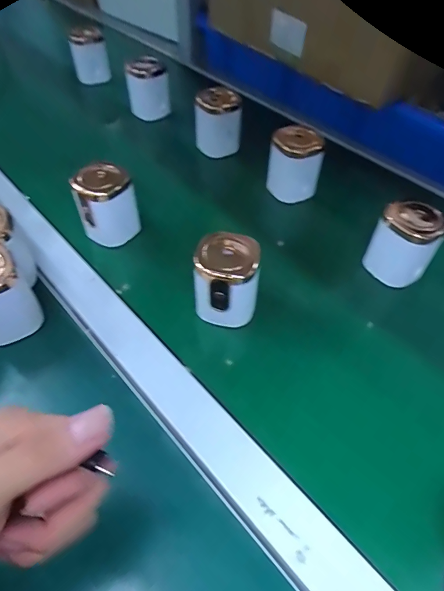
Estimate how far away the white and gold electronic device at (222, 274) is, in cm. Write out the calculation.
Opposite edges: (227, 231), (227, 327)
Real span: about 8.7 cm
Apparent span = 327 - 231 = 96 px
Focal length: about 400 px
Distance = focal length * real span / apparent span = 400 * 8.7 / 96 = 36.2 cm
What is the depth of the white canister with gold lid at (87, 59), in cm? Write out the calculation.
Opposite edges: (83, 27), (95, 85)
Real span: about 11.0 cm
Apparent span = sqrt((95 - 83)^2 + (85 - 27)^2) = 59 px
Distance = focal length * real span / apparent span = 400 * 11.0 / 59 = 74.6 cm
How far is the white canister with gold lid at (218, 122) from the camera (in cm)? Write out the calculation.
Opposite edges: (218, 86), (218, 159)
Real span: about 10.2 cm
Apparent span = 159 - 86 = 73 px
Distance = focal length * real span / apparent span = 400 * 10.2 / 73 = 55.9 cm
